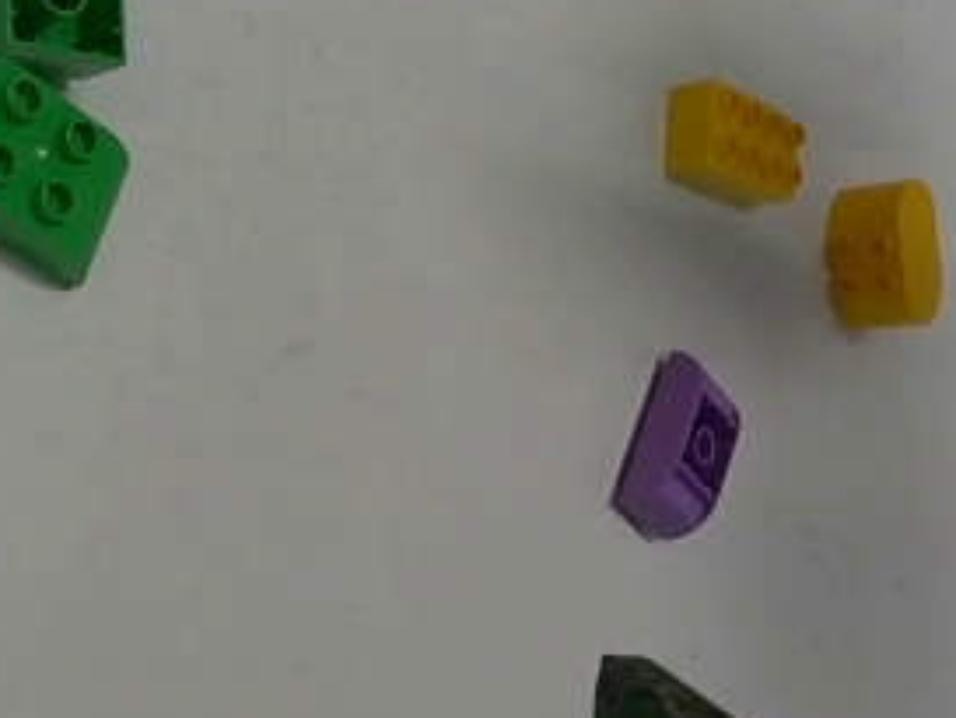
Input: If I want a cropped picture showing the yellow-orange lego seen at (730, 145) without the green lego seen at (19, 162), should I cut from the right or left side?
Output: left
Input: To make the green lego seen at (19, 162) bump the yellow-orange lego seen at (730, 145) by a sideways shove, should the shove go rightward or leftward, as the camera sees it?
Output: rightward
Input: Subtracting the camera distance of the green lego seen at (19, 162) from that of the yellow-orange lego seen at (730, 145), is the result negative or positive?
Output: positive
